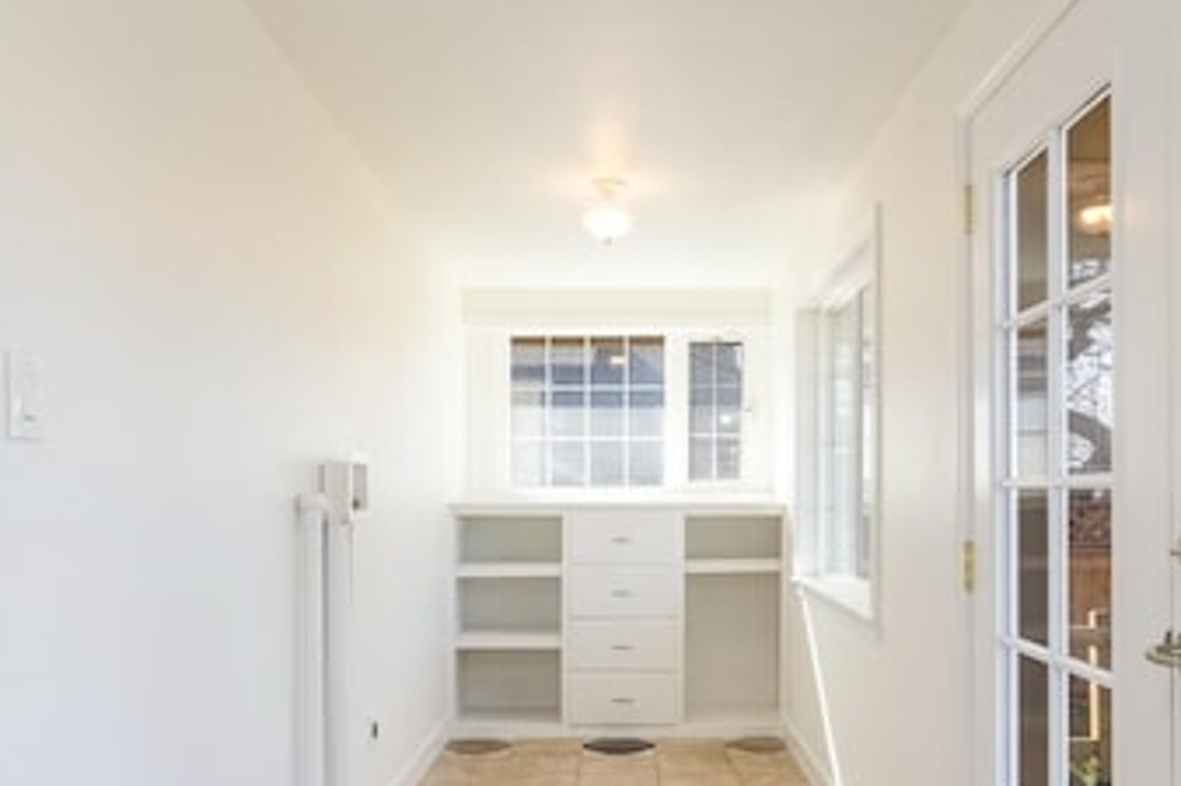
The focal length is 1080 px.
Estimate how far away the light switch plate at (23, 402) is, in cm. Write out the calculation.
Endpoints: (22, 351), (24, 442)
True span ≈ 12.8 cm
Span in pixels = sqrt((24 - 22)^2 + (442 - 351)^2) = 91 px
Depth = focal length * true span / span in pixels = 1080 * 12.8 / 91 = 151.9 cm
